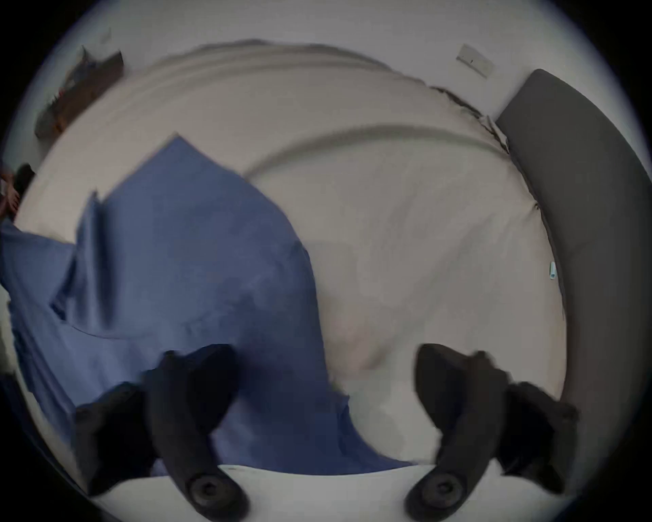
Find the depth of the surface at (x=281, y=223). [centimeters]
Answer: I'd say 12.7 centimeters.
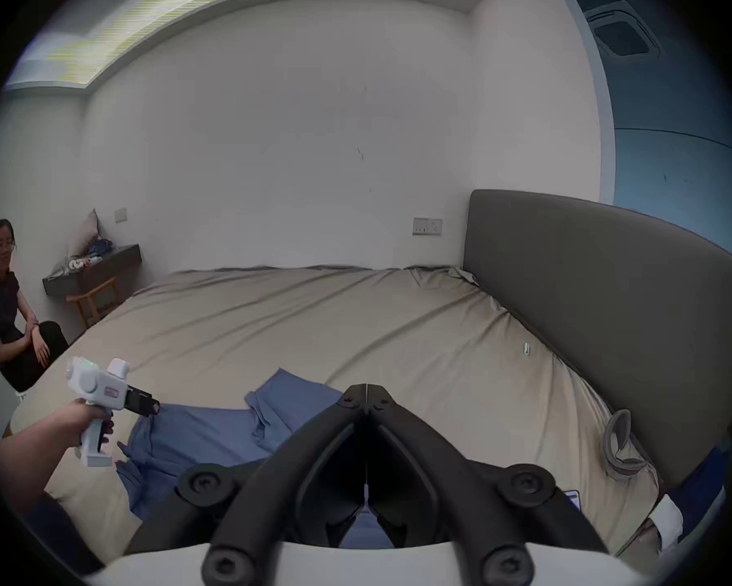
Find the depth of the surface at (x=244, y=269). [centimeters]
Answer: I'd say 130.8 centimeters.
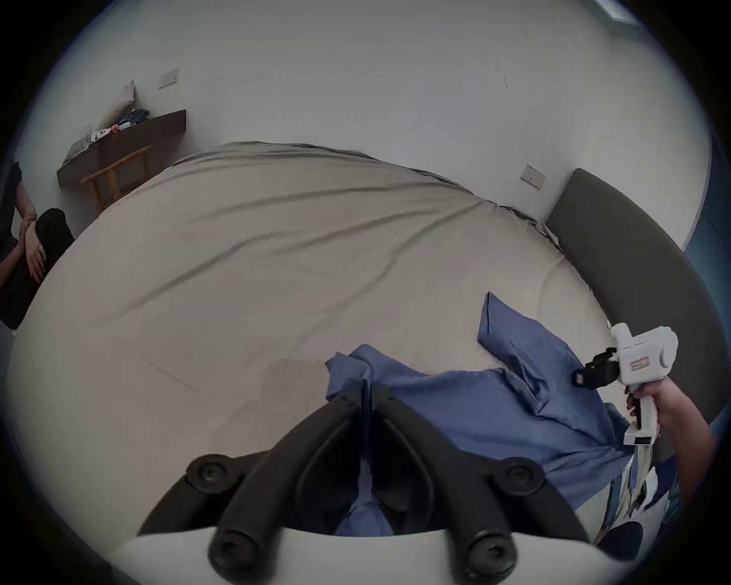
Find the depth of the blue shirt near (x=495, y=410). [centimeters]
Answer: I'd say 20.3 centimeters.
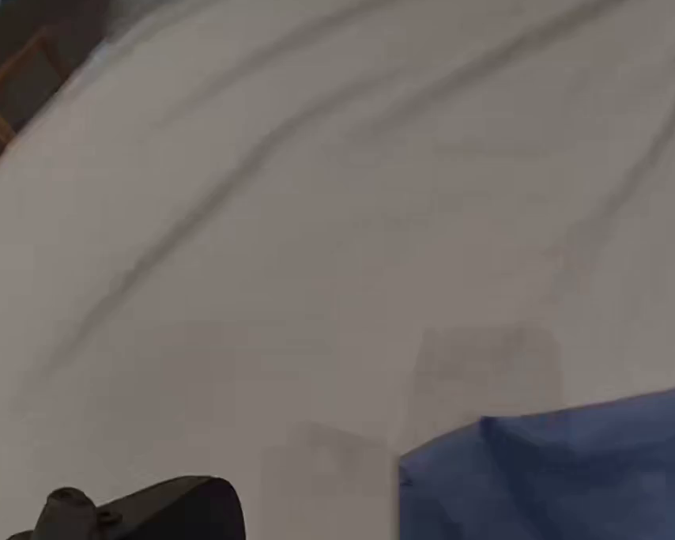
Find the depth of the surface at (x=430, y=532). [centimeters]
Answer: I'd say 12.6 centimeters.
